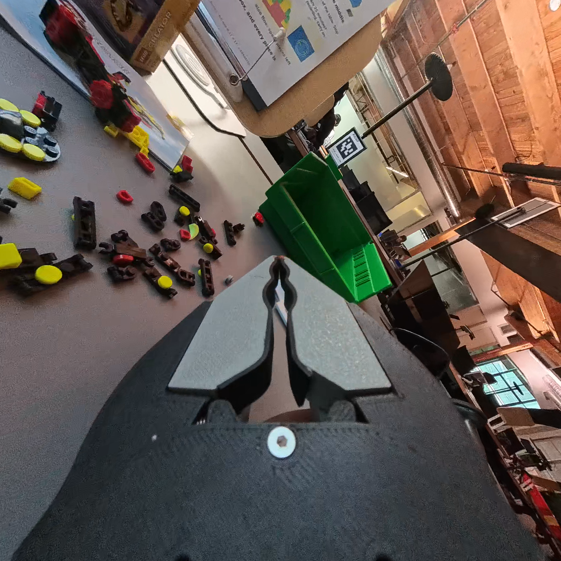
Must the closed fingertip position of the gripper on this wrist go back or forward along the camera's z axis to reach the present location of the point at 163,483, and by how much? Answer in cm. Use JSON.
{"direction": "back", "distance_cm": 10.9}

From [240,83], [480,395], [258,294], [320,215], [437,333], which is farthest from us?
[480,395]

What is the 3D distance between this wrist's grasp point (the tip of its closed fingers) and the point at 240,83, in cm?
26.0

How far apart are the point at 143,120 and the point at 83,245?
16.0 centimetres

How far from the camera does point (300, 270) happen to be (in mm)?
118

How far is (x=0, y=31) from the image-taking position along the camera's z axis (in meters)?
0.141

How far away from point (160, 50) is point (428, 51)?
252.06 inches

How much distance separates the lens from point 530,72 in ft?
9.830

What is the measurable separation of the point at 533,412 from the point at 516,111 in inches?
177.74

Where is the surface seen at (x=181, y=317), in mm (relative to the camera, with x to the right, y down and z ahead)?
(-62, 23, 148)

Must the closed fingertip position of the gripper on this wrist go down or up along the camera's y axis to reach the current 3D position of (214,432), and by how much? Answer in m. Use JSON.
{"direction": "down", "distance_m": 0.047}

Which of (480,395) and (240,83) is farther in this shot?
(480,395)

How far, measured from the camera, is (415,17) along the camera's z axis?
4.213 meters

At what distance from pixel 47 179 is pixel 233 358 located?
5.53 inches

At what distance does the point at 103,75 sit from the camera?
16.4 centimetres

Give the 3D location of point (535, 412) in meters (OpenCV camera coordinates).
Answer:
(2.496, 1.289, 2.305)

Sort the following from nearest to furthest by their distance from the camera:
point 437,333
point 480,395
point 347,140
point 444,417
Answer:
point 444,417
point 437,333
point 347,140
point 480,395

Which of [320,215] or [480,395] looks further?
[480,395]

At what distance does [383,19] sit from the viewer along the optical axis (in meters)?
4.328

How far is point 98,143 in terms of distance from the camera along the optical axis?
0.161m

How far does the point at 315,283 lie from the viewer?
10.8 cm

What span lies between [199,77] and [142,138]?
0.935ft

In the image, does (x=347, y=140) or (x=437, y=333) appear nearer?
(x=437, y=333)

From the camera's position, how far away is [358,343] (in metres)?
0.078

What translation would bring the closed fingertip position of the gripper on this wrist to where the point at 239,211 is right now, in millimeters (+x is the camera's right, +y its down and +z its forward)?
(-50, -72, 139)

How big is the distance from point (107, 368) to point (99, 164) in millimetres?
131

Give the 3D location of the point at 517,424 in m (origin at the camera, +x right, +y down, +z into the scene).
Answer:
(2.460, 1.493, 2.442)
